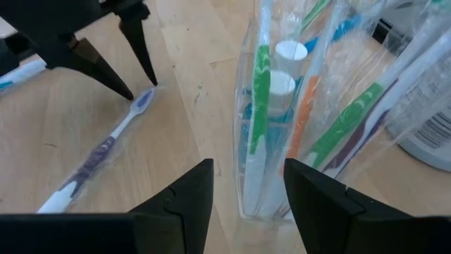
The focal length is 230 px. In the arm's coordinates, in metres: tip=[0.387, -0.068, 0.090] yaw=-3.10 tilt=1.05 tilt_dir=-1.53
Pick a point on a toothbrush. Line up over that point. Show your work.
Toothbrush: pixel (55, 205)
Spot straight below the gripper: (239, 225)
Gap right in the image ≈ -0.148 m
Gap up in the image ≈ 0.012 m
Image right, in the arm's axes = (cos(yaw), sin(yaw)) = (cos(-3.10), sin(-3.10)) = (-0.999, -0.042)
Image up, in the arm's axes = (-sin(yaw), cos(yaw)) = (0.042, -0.999)
Move = gap right * image right + gap up * image up = -0.148 * (-0.999, -0.042) + 0.012 * (0.042, -0.999) = (0.148, -0.006) m
Goal = tip + move = (0.387, -0.068) + (0.148, -0.006) = (0.535, -0.074) m
Distance to move = sqrt(0.148^2 + (-0.006)^2) = 0.148 m
Lined up before moving (within 0.02 m)? 0.148 >= 0.02, so no
